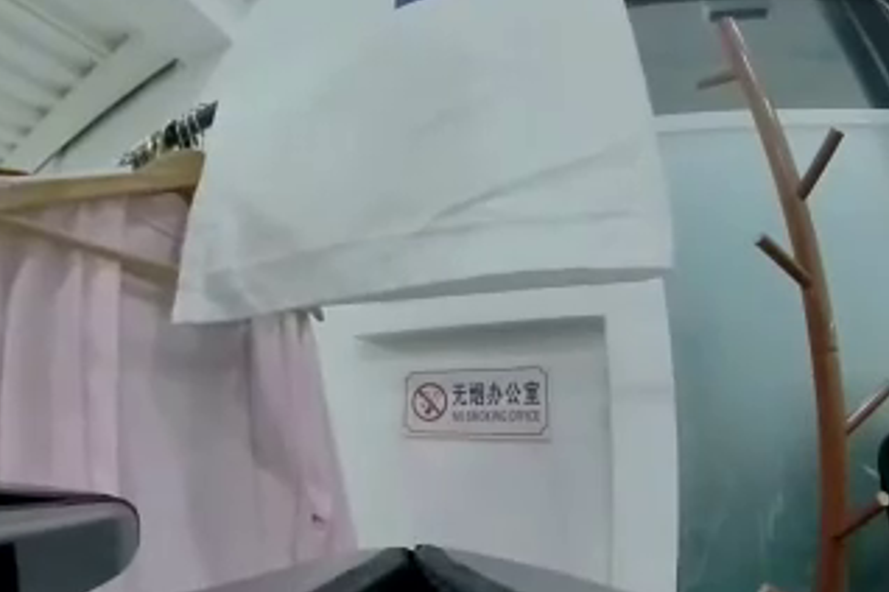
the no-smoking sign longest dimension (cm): 25.3
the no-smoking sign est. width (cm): 12.1
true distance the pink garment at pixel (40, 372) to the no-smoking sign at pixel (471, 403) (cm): 58.2
